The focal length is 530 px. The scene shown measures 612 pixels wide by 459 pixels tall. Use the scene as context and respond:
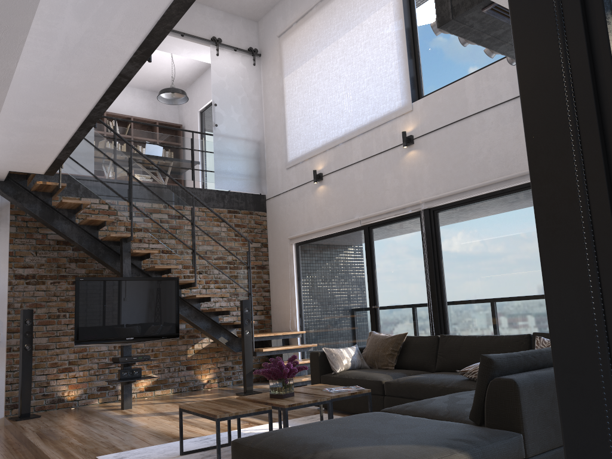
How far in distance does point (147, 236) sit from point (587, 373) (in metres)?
7.05

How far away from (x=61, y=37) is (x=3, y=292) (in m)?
4.20

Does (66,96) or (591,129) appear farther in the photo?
(66,96)

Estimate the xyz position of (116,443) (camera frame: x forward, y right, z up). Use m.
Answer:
(4.33, -1.55, -1.68)

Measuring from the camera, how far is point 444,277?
5.74 meters

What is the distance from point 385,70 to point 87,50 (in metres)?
4.02

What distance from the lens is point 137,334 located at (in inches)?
244

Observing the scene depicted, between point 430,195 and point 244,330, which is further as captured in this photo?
point 244,330

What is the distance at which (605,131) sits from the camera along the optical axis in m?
0.91

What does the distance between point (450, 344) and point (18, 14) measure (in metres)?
4.19

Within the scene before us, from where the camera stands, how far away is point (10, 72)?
2643 mm

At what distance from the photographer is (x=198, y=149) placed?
8.20 m

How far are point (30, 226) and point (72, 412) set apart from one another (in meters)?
2.32

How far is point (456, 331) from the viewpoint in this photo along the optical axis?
5582mm

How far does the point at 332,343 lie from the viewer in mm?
7218

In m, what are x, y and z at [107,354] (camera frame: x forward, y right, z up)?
(6.86, -2.56, -1.51)

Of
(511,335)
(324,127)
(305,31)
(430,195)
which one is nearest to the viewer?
(511,335)

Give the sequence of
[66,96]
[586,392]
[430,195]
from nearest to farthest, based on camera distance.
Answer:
[586,392] < [66,96] < [430,195]

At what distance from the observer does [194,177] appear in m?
8.03

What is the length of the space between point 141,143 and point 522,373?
641 cm

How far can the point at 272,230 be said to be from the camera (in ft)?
27.8

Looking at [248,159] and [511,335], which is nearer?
[511,335]

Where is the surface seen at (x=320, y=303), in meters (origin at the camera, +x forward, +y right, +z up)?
(7.48, 0.20, -0.93)
